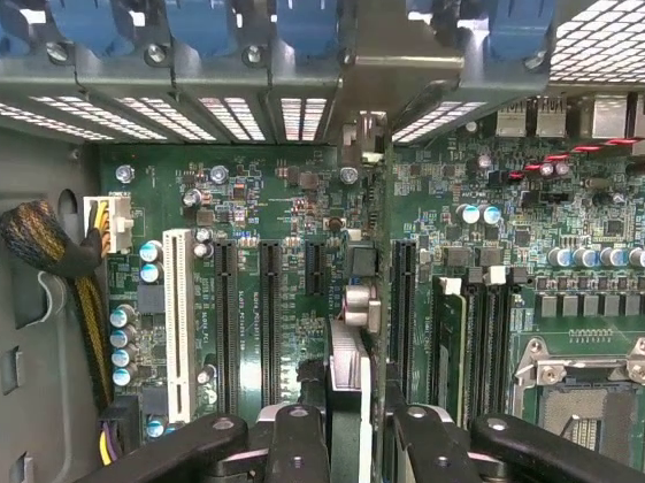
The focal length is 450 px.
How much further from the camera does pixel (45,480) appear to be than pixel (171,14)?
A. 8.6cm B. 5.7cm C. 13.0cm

A

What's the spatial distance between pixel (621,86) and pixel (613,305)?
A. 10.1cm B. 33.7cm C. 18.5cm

A

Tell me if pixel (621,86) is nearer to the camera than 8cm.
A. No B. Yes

A

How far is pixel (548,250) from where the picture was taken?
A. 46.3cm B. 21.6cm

B

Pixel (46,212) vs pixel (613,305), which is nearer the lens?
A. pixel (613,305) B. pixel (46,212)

B

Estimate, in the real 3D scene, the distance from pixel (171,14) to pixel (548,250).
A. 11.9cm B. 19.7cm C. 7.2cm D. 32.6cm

B

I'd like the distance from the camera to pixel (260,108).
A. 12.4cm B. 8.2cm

A

